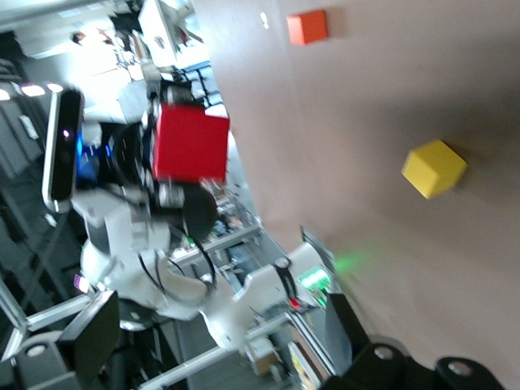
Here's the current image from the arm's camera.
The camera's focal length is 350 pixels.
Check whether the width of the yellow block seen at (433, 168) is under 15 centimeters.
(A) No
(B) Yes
B
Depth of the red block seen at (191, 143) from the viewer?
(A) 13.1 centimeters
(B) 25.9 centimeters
B
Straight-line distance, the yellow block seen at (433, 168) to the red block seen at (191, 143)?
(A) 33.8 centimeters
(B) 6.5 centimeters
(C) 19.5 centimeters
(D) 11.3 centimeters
A
